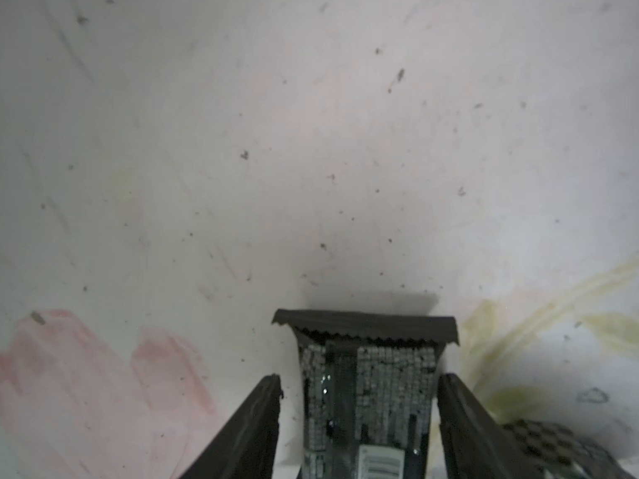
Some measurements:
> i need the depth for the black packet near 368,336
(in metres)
0.081 meters.
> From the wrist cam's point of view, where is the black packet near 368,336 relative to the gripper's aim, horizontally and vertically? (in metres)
0.002 meters to the right, 0.026 meters up.
